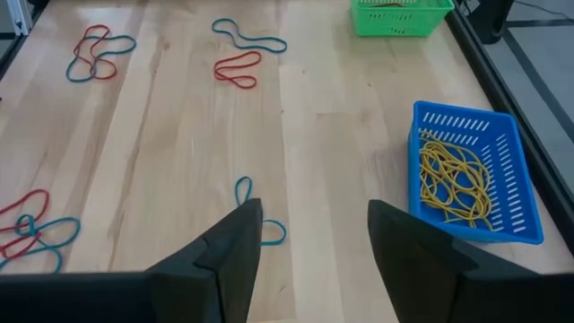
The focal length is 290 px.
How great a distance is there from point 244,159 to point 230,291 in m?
0.301

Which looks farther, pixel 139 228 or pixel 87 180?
pixel 87 180

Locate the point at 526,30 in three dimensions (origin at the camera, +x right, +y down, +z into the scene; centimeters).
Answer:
(152.9, -84.7, 184.3)

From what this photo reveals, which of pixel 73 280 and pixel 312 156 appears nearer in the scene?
pixel 73 280

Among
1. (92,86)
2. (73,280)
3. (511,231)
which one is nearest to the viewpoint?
(73,280)

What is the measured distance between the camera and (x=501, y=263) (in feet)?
0.206

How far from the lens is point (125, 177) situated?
1.152 ft

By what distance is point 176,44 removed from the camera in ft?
1.554

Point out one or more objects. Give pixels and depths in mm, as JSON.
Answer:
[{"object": "blue basket", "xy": [466, 118], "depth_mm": 342}]

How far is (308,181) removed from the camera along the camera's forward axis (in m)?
0.351

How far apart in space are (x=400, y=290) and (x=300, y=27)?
0.496 m

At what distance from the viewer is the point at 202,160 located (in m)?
0.364

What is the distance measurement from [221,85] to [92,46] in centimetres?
23.7

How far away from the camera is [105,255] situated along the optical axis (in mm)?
305

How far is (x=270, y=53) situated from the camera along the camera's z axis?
0.464 m

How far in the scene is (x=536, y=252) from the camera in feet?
1.013

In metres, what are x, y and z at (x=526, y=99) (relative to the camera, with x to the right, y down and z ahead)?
(1.278, -0.343, 1.539)

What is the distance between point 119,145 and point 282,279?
26.7 centimetres
